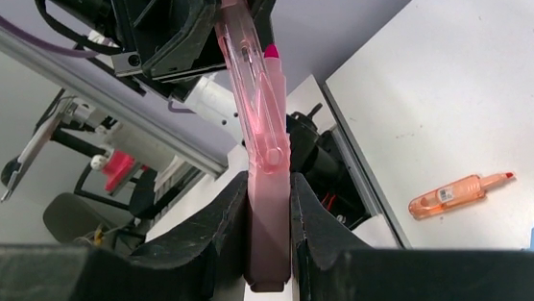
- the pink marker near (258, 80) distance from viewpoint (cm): 12.6
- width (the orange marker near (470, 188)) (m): 0.025
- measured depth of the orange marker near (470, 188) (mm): 390
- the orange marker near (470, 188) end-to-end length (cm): 11.2
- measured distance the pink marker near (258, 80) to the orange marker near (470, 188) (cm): 34.1
